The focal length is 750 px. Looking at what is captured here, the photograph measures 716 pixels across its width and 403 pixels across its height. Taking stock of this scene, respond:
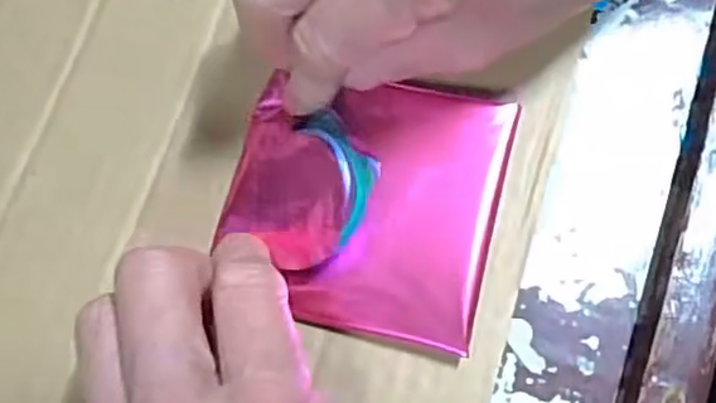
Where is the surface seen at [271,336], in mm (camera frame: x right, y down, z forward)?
(-22, 35, 194)

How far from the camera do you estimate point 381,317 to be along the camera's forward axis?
0.822 ft

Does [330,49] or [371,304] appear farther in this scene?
[371,304]

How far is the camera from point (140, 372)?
178 millimetres

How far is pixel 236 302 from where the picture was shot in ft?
0.655

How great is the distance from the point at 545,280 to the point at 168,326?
5.39 inches

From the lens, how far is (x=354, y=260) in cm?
26.1

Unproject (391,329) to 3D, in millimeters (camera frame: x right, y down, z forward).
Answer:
(11, 43, 248)

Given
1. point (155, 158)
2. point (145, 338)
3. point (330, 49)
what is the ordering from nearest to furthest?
point (145, 338), point (330, 49), point (155, 158)

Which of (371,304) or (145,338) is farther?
(371,304)

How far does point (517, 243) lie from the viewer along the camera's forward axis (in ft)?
0.848

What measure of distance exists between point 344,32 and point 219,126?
0.257ft

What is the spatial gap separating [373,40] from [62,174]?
12.8 cm

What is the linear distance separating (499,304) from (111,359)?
128 mm

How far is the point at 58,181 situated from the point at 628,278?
20.5 cm

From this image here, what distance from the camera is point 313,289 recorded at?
0.837 feet

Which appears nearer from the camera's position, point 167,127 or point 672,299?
point 672,299

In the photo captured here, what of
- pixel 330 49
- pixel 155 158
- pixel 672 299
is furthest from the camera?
pixel 155 158

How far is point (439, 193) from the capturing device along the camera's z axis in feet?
0.876

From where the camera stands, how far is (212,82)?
0.277 metres

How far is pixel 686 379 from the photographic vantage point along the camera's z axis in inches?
9.29

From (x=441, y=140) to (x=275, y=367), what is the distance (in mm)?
116

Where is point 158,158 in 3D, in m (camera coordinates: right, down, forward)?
(-0.073, -0.016, 0.274)
